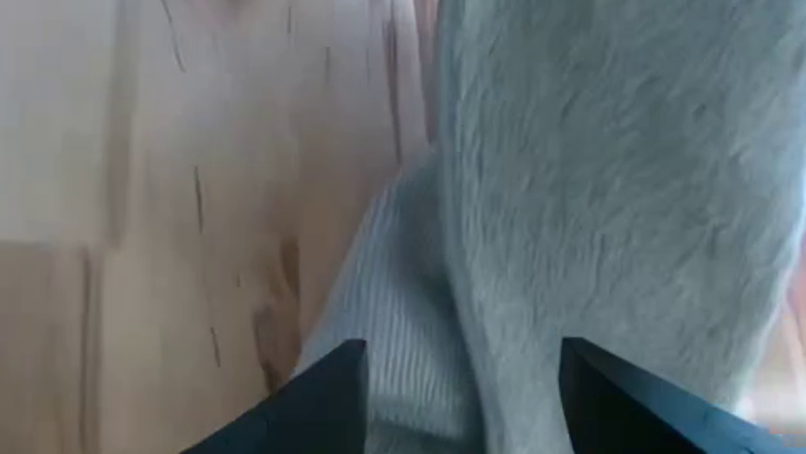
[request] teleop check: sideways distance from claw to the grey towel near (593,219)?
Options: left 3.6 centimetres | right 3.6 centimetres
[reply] right 3.6 centimetres
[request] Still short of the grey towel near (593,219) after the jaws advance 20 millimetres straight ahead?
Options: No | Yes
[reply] Yes
